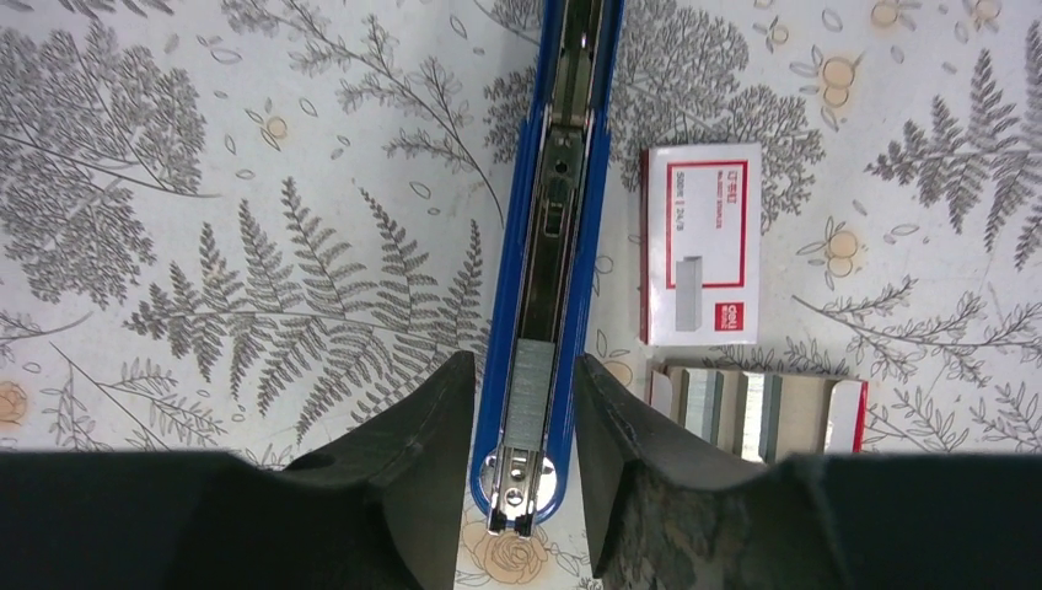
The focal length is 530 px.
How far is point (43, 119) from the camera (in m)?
0.20
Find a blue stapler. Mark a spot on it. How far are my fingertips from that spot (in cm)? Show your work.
Where the fingertips would meet: pixel (523, 366), depth ≈ 14.9 cm
Blue stapler: pixel (537, 344), depth ≈ 17.1 cm
Ahead = object depth − fingertip depth = 17.1 − 14.9 = 2.2 cm
Right of the fingertips ≈ 0.4 cm
Down from the fingertips ≈ -0.4 cm
Distance = √(ahead² + right² + down²) = √(2.2² + 0.4² + (-0.4)²) = 2.3 cm
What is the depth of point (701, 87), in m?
0.19
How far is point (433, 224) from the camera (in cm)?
19.7
